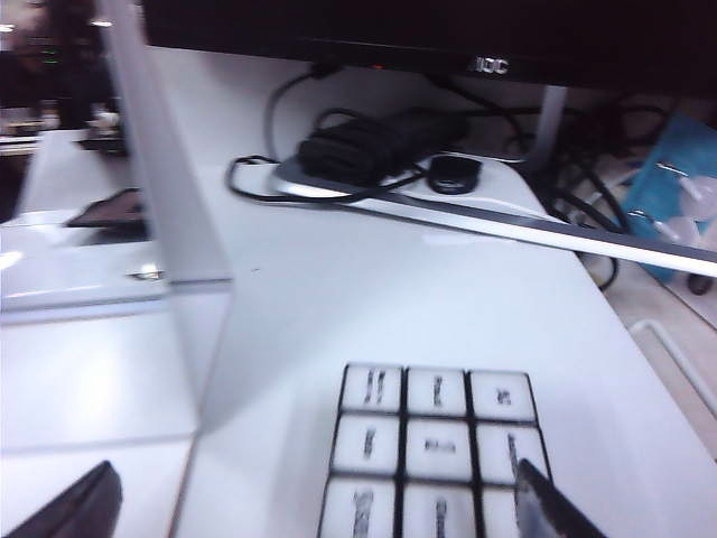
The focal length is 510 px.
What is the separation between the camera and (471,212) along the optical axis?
0.33 meters

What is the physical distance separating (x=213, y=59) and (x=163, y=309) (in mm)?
259

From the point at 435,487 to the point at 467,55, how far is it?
0.908 feet

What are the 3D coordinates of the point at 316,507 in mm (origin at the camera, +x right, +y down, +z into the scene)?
(-17, 84, 180)

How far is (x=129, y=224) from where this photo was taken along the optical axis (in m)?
0.32

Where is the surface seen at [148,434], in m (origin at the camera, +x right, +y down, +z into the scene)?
(-0.088, 0.068, 0.208)

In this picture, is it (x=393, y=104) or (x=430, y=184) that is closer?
(x=430, y=184)

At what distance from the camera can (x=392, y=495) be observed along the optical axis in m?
0.12

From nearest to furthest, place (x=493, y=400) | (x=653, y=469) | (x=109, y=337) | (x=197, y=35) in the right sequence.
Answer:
(x=493, y=400)
(x=653, y=469)
(x=109, y=337)
(x=197, y=35)

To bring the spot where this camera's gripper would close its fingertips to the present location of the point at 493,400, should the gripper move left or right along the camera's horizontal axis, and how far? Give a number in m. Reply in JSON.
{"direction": "right", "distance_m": 0.046}

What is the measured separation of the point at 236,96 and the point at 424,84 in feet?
0.54

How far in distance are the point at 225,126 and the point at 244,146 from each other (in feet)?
0.08

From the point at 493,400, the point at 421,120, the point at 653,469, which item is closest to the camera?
the point at 493,400

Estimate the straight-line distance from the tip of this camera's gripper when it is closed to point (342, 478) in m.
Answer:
0.04

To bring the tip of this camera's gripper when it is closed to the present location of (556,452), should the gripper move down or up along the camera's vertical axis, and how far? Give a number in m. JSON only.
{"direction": "down", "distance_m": 0.033}

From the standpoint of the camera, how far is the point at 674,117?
0.36 meters

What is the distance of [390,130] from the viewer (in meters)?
0.38

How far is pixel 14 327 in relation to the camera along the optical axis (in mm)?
267

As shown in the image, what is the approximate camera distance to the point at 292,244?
318 mm

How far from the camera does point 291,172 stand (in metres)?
0.37

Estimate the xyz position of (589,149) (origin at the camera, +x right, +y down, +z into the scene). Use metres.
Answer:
(0.193, -0.101, 0.439)

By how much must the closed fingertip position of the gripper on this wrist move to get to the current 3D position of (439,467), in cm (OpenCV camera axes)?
(2.8, 1.4, 3.4)

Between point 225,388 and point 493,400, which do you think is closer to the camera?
point 493,400

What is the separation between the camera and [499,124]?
473mm

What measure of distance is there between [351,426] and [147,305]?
6.92 inches

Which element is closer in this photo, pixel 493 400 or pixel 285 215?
pixel 493 400

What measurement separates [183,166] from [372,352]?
117mm
